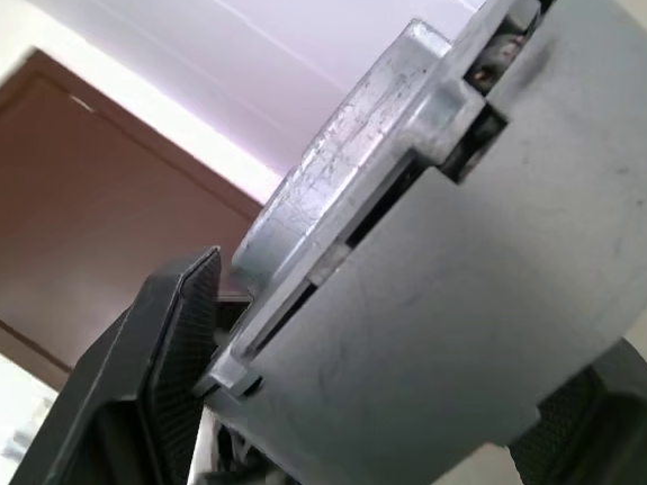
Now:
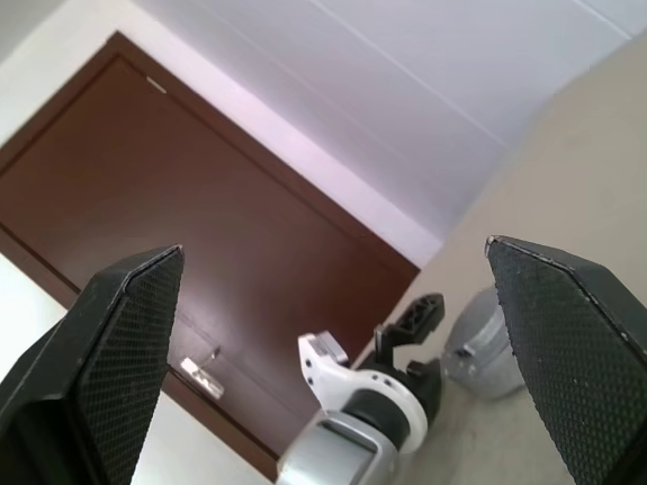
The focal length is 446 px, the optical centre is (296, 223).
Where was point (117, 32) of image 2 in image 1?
[35, 49]
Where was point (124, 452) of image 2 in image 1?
on the gripper
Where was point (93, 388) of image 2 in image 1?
on the gripper
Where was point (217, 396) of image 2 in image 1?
hidden
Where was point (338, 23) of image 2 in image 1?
[265, 35]
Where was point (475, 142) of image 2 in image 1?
hidden
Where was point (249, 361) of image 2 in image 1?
hidden
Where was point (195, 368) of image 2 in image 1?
hidden
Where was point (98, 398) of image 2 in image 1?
on the gripper
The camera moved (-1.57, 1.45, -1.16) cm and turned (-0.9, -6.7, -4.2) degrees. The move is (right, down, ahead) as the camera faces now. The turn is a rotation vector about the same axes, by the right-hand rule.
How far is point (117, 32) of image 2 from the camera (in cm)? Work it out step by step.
Match in image 1: (35, 49)
Lens distortion: small
With the camera's turn undone = (35, 49) rotated by (0.9, 6.7, 4.2) degrees = (112, 35)
Shift in x = 112 - 117 = -5 px, too small to triangulate
Depth ≈ 146.1 cm
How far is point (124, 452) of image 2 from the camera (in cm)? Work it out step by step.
Match in image 1: it moves with the camera, so can't triangulate
Depth ≈ 6.9 cm
